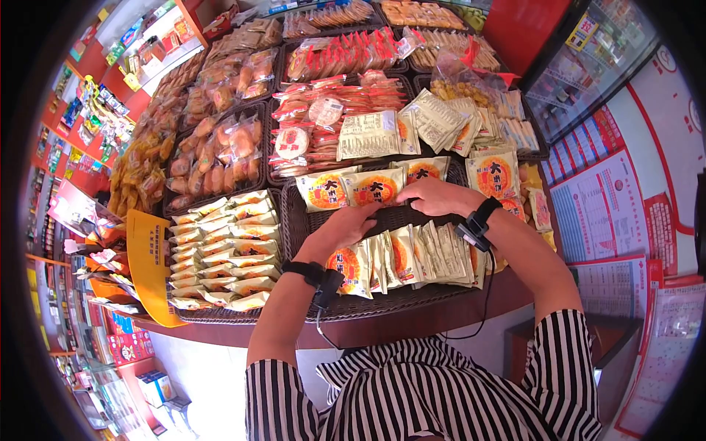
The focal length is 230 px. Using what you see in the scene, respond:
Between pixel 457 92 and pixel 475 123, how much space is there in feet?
0.611

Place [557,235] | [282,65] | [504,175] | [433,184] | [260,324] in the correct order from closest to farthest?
[260,324]
[433,184]
[504,175]
[282,65]
[557,235]

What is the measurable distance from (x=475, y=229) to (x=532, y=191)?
0.322 metres

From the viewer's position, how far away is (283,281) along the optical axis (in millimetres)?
298

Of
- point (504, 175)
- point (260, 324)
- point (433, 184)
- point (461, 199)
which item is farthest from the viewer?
point (504, 175)

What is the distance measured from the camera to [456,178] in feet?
1.534

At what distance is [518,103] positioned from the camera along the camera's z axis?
52.7 cm

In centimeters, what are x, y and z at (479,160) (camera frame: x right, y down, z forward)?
(23.7, -14.1, 43.5)

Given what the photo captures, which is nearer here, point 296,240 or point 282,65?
point 296,240

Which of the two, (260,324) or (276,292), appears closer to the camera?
(260,324)

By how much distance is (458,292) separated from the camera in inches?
16.16

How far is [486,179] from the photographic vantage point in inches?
17.27

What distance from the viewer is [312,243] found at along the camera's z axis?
355 millimetres

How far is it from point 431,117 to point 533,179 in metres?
0.378

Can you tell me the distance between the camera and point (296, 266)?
13.00 inches

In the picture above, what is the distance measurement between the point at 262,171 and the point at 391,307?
41.3cm

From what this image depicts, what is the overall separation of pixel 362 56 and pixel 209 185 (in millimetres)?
575

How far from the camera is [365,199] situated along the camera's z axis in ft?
1.510

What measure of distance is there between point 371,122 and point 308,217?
248 millimetres

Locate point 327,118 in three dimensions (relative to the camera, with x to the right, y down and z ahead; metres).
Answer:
(-0.094, -0.240, 0.461)

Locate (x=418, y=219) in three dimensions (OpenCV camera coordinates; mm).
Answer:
(112, -14, 505)

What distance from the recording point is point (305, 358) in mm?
1202
